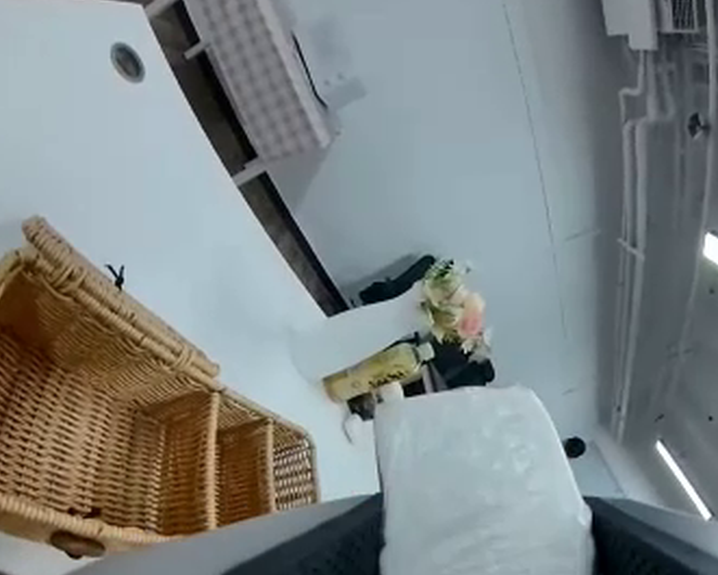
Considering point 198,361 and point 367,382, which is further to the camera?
point 367,382

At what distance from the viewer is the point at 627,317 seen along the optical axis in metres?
2.622

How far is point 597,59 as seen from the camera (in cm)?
191.5

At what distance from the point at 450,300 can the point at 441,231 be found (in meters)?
2.393

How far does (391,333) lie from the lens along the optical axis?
54.3 centimetres

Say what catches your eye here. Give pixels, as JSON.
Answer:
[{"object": "white tissue pack", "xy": [486, 558]}]

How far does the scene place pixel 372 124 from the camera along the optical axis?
2373 millimetres

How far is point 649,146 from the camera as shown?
1.812m

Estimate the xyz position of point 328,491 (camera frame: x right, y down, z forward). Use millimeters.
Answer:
(-64, 300, 454)

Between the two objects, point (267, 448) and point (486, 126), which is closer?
point (267, 448)

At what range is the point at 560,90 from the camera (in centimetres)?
209.5

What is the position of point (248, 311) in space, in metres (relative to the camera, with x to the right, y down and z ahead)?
(-0.166, 0.033, 0.517)

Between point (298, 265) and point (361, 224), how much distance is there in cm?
58.4

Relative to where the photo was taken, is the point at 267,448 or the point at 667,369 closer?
the point at 267,448

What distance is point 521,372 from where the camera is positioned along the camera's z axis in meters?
3.579

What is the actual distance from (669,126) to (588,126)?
2.173ft

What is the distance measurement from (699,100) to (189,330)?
3.086 metres

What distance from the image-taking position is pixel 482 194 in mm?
2581
